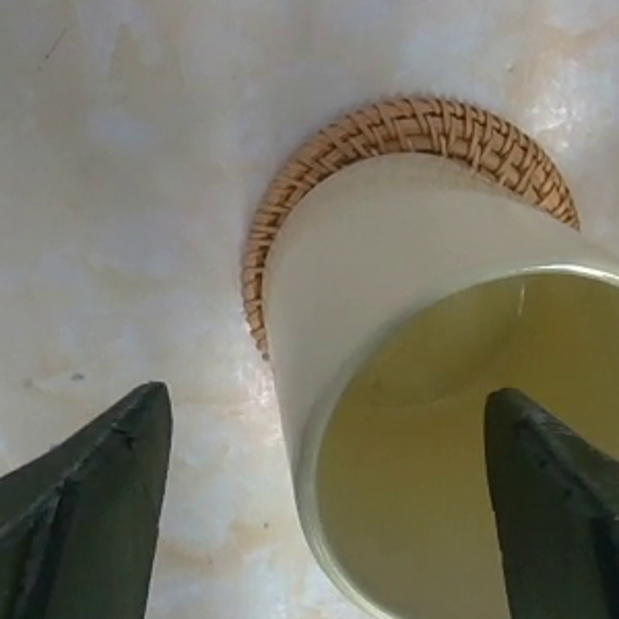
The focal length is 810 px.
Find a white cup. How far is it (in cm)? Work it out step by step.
Position in the image: (421, 294)
Opposite edges: (296, 498), (614, 262)
Size in the image = √((614 − 296)² + (498 − 262)²) = 396 px
Actual size ≈ 6.7 cm
Depth = focal length × actual size / size in the image = 810 × 6.7 / 396 = 13.7 cm
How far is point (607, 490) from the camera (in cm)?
9.6
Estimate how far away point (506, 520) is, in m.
0.132
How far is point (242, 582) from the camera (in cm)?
27.0
